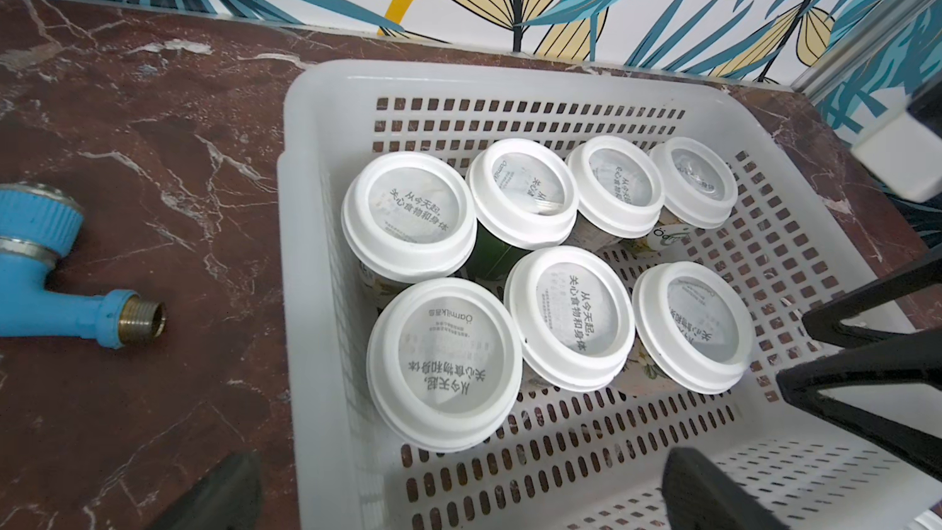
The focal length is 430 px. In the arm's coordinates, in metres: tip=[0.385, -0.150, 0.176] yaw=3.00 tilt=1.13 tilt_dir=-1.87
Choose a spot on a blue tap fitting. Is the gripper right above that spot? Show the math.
Blue tap fitting: pixel (7, 282)
Going straight down, the gripper lands at: (361, 516)
Offset right in the image ≈ -0.185 m
Offset up in the image ≈ 0.084 m
Image right, in the arm's axes = (cos(yaw), sin(yaw)) = (cos(3.00), sin(3.00)) = (-0.990, 0.141)
Image up, in the arm's axes = (-sin(yaw), cos(yaw)) = (-0.141, -0.990)
Move = offset right * image right + offset up * image up = -0.185 * (-0.990, 0.141) + 0.084 * (-0.141, -0.990) = (0.171, -0.109) m
Target = tip + move = (0.385, -0.150) + (0.171, -0.109) = (0.556, -0.259) m
Distance to move = sqrt(0.171^2 + (-0.109)^2) = 0.203 m
Lined up (within 0.02 m)? 0.203 >= 0.02, so no
